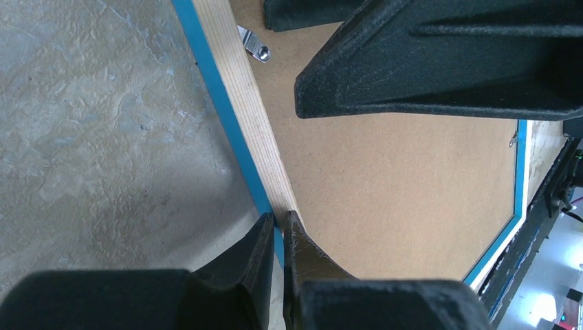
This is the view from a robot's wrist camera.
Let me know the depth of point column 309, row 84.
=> About 80 mm
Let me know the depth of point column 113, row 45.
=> About 109 mm
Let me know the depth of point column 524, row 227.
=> About 451 mm
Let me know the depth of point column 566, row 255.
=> About 659 mm
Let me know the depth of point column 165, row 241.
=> About 135 mm
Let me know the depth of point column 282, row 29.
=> About 137 mm
